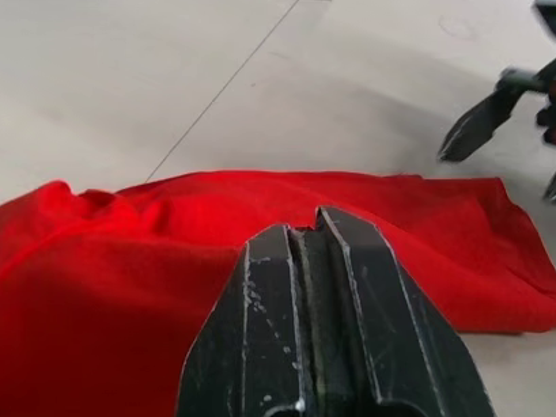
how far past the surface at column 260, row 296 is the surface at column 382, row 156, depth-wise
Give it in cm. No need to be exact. 33cm.
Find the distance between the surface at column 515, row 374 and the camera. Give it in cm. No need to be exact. 29cm.
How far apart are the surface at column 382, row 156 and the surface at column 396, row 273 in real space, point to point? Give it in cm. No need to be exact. 33cm.
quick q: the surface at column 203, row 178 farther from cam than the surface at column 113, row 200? Yep.
